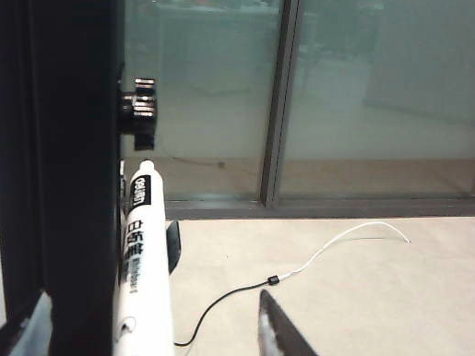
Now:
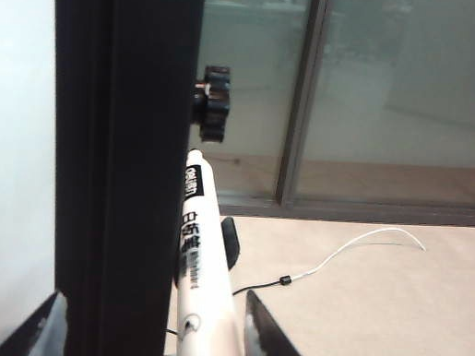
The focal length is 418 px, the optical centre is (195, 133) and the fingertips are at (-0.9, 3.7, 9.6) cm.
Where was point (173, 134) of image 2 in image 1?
[101, 144]
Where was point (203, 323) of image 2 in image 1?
[137, 325]
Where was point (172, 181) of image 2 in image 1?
[104, 189]
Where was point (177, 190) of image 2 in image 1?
[109, 198]
